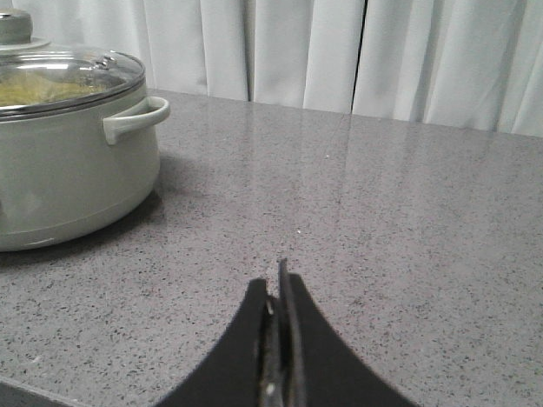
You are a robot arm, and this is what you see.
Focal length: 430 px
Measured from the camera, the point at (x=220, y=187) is 526 mm away.
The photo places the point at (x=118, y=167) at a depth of 400 mm.
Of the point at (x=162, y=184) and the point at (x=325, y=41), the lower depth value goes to the point at (x=162, y=184).
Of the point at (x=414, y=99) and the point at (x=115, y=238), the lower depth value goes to the point at (x=115, y=238).
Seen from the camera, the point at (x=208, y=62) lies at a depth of 813 mm.
